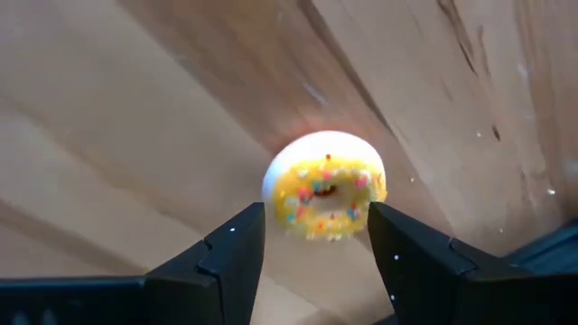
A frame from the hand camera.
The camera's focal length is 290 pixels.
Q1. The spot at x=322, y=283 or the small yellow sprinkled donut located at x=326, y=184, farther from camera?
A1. The spot at x=322, y=283.

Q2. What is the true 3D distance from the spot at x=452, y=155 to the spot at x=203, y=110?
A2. 4.6 inches.

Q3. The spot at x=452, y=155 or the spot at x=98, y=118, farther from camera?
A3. The spot at x=452, y=155.

